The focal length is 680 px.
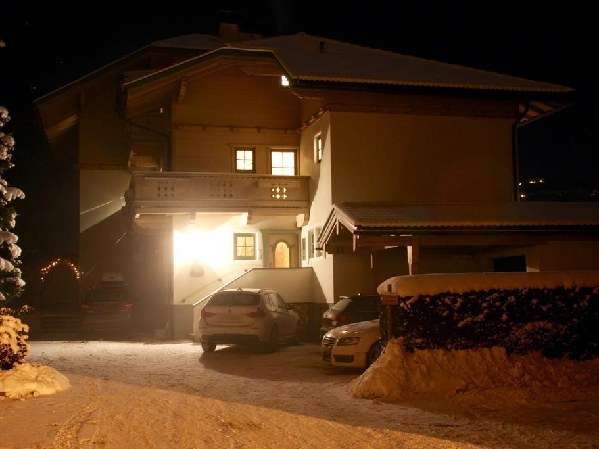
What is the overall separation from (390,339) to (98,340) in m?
15.7

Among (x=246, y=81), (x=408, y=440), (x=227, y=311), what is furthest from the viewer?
(x=246, y=81)

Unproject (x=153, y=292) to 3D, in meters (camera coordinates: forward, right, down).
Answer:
(36.30, -7.75, 3.63)

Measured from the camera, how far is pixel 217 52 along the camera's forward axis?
2426cm

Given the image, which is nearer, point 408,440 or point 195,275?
point 408,440

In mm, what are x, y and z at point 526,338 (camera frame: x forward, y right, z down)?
(11743, 3928, 1969)

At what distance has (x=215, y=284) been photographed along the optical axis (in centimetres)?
2544

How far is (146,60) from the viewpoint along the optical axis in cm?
3320

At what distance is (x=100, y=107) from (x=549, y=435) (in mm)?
30406

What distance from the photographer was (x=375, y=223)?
16.7 meters

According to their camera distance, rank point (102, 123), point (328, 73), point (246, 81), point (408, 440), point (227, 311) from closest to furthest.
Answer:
point (408, 440)
point (227, 311)
point (328, 73)
point (246, 81)
point (102, 123)

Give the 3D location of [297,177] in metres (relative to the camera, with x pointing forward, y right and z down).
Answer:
(24.58, -0.07, -1.71)

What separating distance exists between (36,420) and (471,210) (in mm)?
13674

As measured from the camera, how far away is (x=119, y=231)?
114 ft

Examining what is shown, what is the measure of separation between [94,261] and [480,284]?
26.3 m

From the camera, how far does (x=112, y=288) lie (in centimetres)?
2720

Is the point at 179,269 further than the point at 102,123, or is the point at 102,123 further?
the point at 102,123

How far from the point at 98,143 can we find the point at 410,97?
17690mm

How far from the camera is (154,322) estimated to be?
99.0 ft

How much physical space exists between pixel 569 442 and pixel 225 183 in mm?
17564

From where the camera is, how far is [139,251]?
3612cm

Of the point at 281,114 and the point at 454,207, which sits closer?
the point at 454,207

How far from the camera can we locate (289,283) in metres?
23.7
